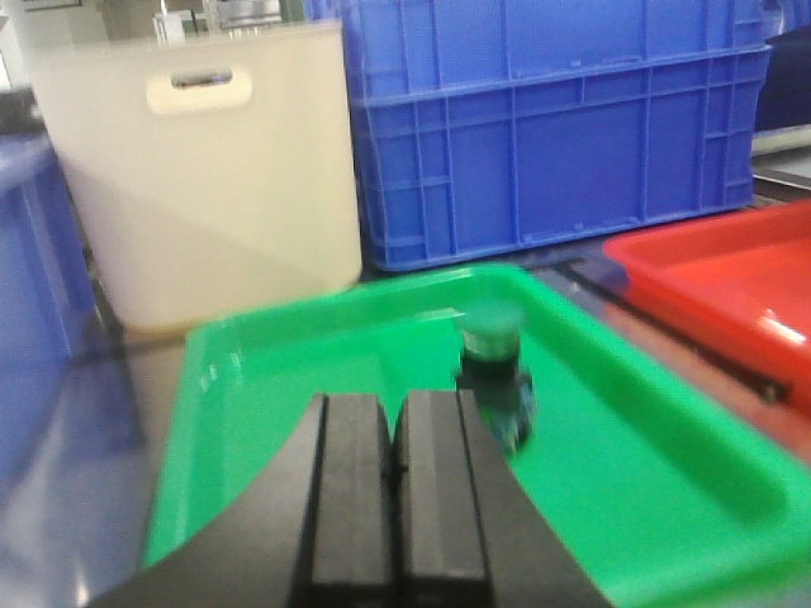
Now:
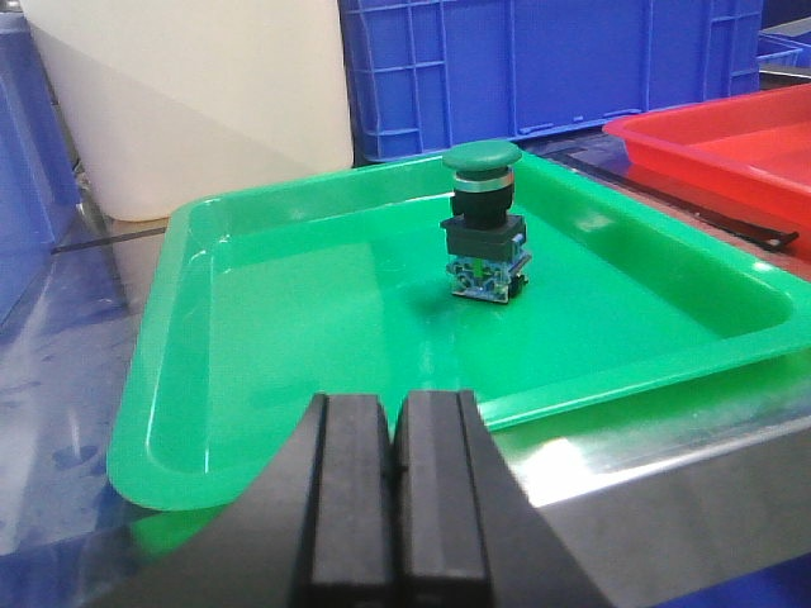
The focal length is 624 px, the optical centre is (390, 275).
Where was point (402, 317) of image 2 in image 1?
hidden
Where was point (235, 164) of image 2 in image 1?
[248, 277]
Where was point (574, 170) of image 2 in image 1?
[575, 288]
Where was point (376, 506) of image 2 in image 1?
on the gripper
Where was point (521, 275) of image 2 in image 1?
[527, 425]
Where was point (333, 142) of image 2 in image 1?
[343, 253]
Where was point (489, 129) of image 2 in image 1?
[493, 238]
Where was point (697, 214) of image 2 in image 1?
[695, 350]
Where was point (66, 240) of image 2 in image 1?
[80, 348]
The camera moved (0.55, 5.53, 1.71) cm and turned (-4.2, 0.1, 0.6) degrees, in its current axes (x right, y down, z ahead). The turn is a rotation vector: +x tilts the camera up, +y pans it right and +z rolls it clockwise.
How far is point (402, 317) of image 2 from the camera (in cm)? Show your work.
In image 1: hidden, so can't triangulate
Depth by eye ≈ 31.7 cm
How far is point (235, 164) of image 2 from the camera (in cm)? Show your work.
In image 1: (248, 277)
Lens distortion: small
Without the rotation = (248, 277) rotated by (4.2, -0.1, -0.6) degrees = (246, 233)
Parallax in y = 233 - 164 = 69 px
Pixels from centre = 233 - 275 = -42 px
Depth = (focal length × move down - pixels from centre × move ahead) / parallax = (624 × 5.53 - (-42) × 1.71) / 69 = (3450.72 - (-71.82)) / 69 = 3522.54 / 69 = 51.1 cm
